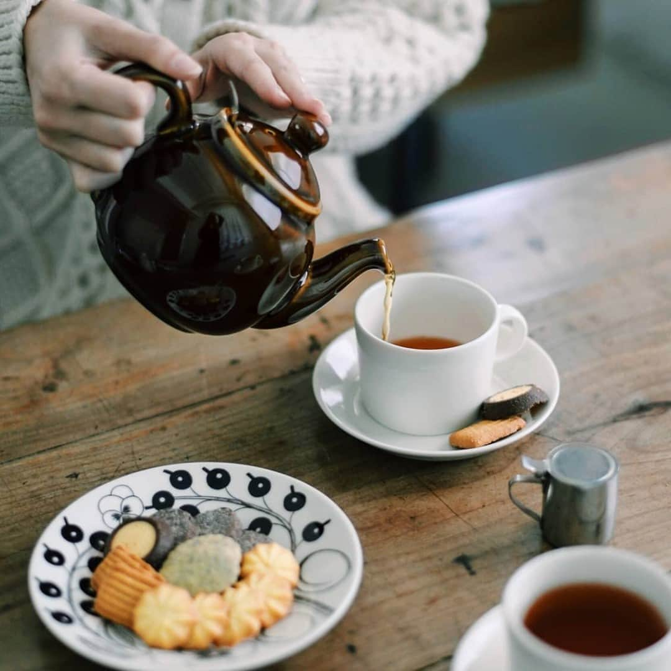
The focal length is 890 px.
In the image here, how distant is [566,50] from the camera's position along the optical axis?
264cm

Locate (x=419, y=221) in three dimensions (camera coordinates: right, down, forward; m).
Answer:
(0.11, -0.16, 1.21)

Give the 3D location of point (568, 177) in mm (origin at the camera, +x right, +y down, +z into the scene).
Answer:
(341, -231, 1294)

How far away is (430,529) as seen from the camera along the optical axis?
74 cm

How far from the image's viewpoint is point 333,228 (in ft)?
4.63

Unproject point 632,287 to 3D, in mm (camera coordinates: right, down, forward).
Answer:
(356, -58, 1064)

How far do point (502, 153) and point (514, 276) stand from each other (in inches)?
67.0

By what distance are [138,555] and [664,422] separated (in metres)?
0.51

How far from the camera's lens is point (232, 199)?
66 centimetres

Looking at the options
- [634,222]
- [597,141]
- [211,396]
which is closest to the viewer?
[211,396]

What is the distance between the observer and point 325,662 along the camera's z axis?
0.62 metres

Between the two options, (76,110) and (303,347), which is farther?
(303,347)

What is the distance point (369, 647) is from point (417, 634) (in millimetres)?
36

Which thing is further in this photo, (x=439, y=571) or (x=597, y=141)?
(x=597, y=141)

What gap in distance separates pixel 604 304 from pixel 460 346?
1.09 feet

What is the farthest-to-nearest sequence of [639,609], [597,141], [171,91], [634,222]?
1. [597,141]
2. [634,222]
3. [171,91]
4. [639,609]

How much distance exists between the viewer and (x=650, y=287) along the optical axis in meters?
1.06

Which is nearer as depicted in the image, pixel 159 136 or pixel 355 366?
pixel 159 136

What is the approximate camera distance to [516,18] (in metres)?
2.47

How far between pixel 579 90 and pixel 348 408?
237 centimetres

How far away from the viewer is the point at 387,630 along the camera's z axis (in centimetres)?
65

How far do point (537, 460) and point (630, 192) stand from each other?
2.15 feet

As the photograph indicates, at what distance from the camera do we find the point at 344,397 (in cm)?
89
